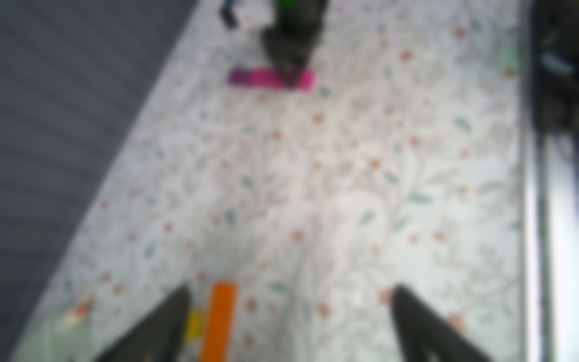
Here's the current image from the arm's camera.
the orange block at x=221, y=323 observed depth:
26 centimeters
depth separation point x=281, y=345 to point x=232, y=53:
22 centimeters
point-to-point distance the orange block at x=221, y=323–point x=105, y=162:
46 centimeters
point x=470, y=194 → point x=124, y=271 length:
52 centimeters
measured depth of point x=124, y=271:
35 centimeters
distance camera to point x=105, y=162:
48 centimeters
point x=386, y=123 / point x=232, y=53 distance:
37 centimeters
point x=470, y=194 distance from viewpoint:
23 centimeters
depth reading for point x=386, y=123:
29 centimeters
